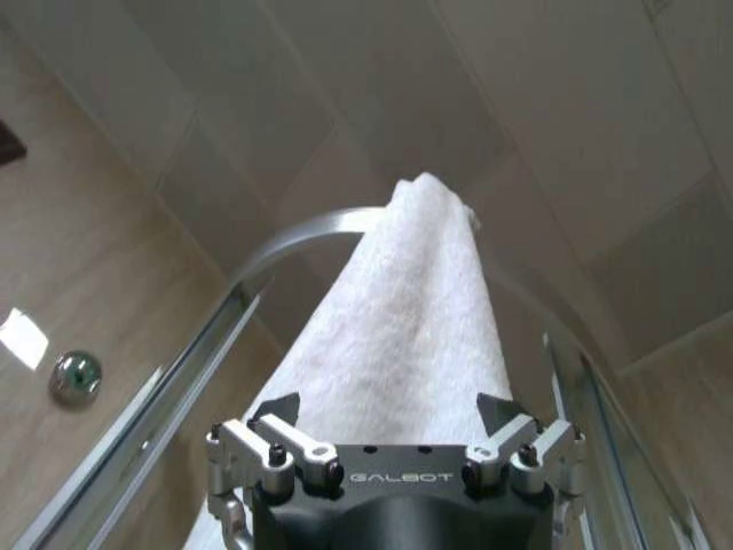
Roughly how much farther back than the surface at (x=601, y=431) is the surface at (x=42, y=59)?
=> approx. 0.546 m
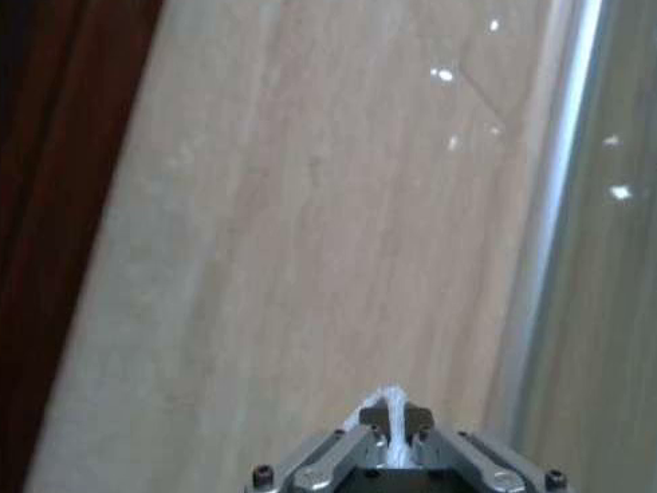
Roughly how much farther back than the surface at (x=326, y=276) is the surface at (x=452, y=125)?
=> approx. 0.082 m
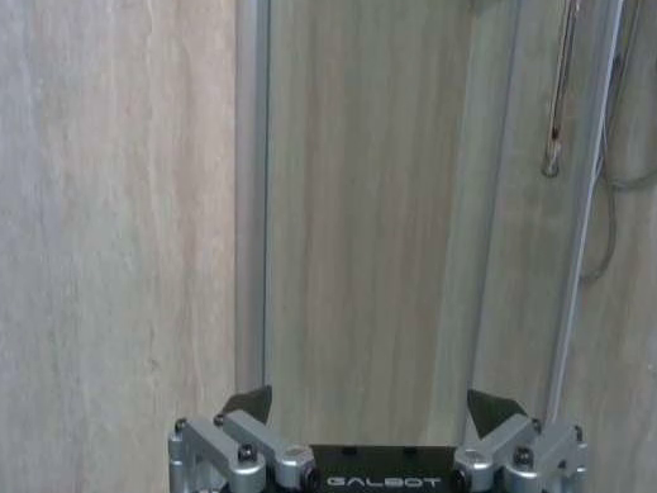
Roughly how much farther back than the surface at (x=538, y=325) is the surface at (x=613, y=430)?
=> approx. 0.554 m
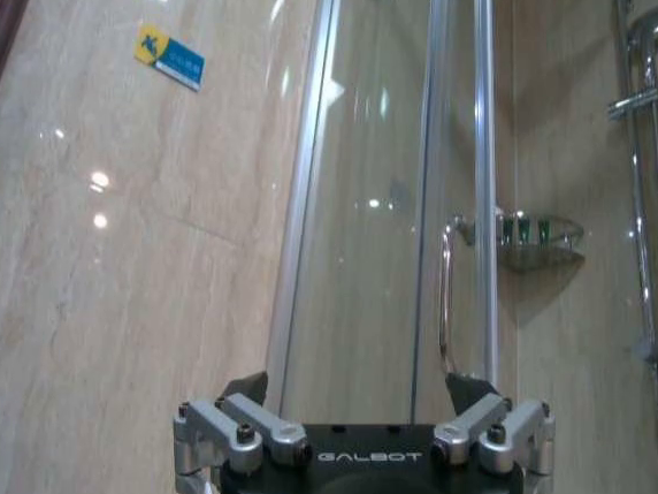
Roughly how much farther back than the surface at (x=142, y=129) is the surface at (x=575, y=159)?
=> approx. 0.455 m
